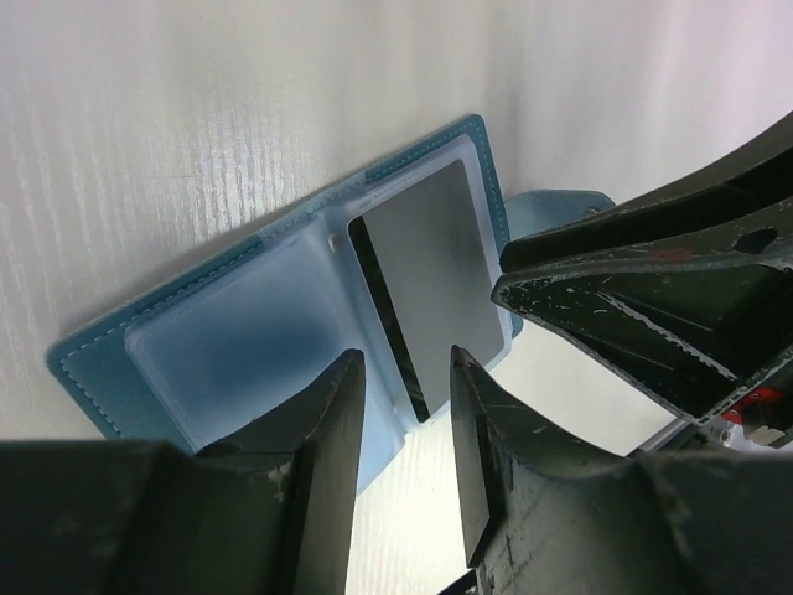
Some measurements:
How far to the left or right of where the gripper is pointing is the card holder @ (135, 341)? Estimate: 0.066 m to the left.
